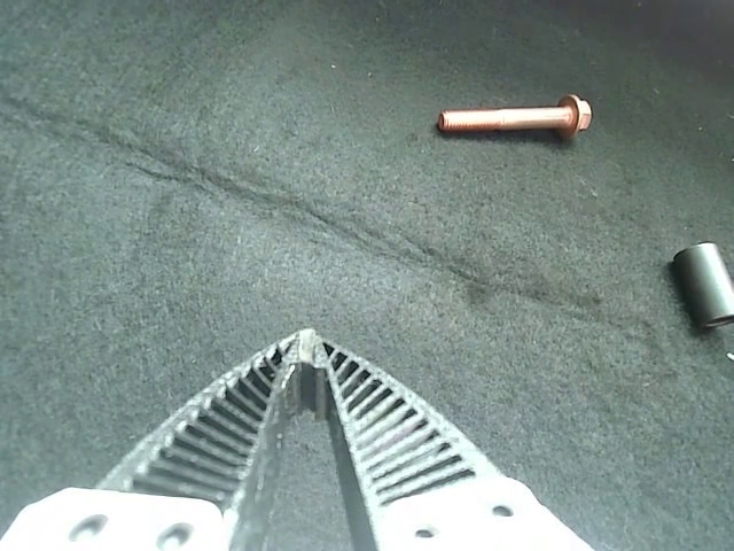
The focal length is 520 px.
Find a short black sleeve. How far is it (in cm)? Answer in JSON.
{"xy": [705, 284], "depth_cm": 22.3}
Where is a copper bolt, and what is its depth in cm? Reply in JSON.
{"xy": [513, 117], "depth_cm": 23.3}
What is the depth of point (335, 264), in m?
0.192
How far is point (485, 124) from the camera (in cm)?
23.2
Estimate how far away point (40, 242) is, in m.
0.170
